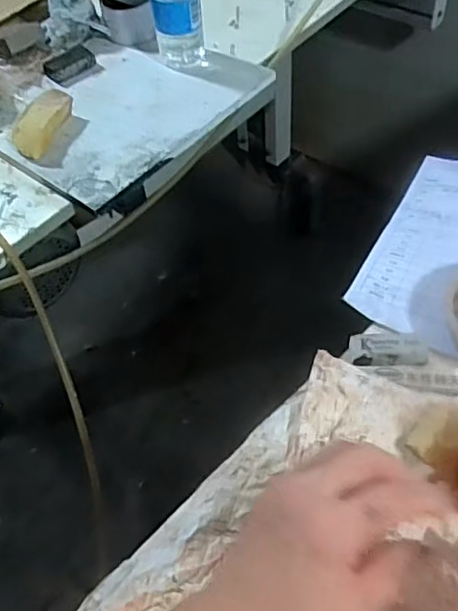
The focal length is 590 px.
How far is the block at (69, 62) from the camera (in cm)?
85.3
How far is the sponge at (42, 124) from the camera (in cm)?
76.1
